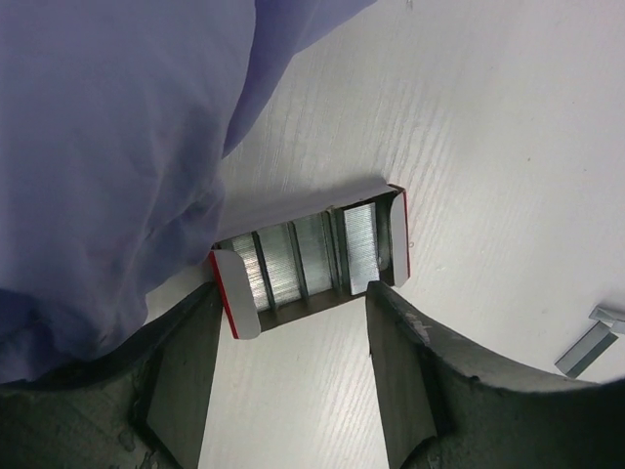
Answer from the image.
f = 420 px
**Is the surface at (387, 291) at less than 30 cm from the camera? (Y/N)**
Y

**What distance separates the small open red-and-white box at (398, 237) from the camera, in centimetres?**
15.9 cm

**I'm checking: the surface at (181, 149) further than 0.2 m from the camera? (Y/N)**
N

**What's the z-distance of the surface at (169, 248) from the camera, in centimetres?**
12.4 cm

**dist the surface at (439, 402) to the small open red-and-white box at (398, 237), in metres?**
0.092 m

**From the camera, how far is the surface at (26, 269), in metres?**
0.083 m

